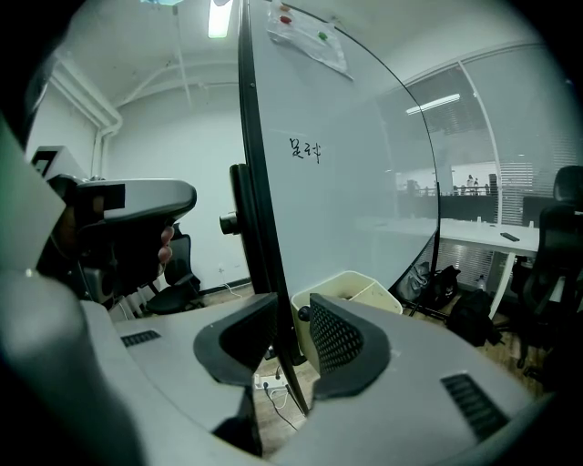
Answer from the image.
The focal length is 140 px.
depth separation the whiteboard at <260, 227> to point <204, 129>	150.5 centimeters.
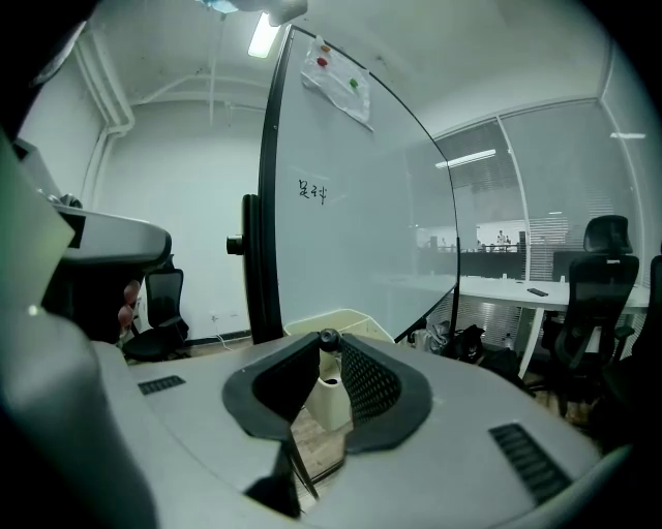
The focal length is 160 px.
depth separation the whiteboard marker at <328, 337> to point <325, 313>	12.5 centimeters.
